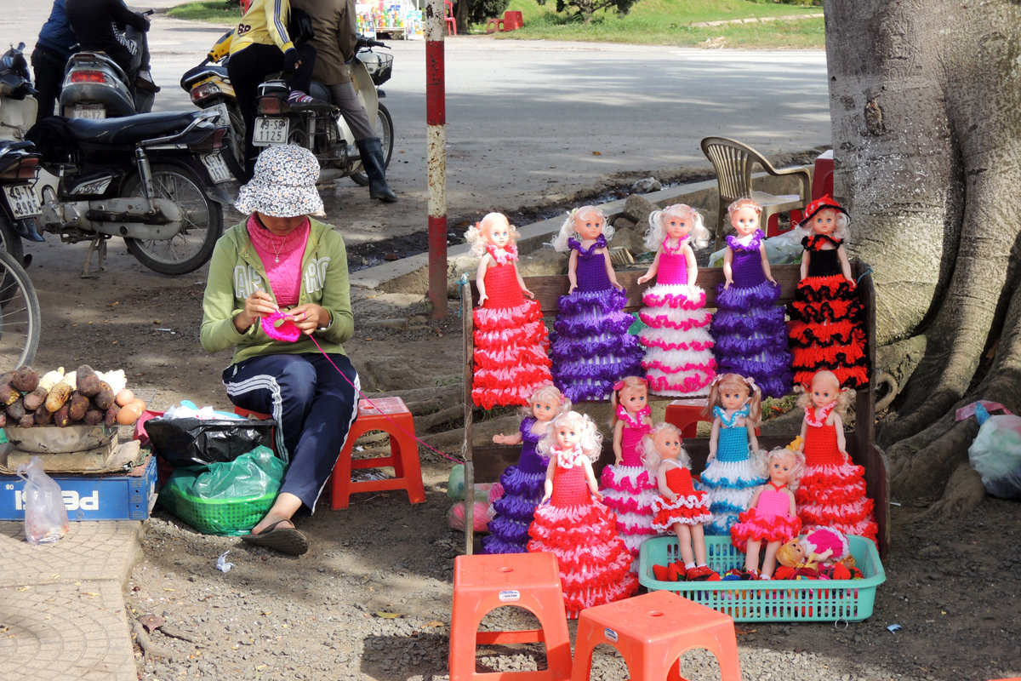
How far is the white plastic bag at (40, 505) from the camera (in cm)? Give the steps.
Endpoints: (37, 456), (49, 543)
Physical size ≈ 31.6 cm
Size in the image = sqrt((49 - 37)^2 + (543 - 456)^2) = 88 px
Focal length ≈ 1010 px
Distance = focal length * physical size / size in the image = 1010 * 31.6 / 88 = 362.7 cm
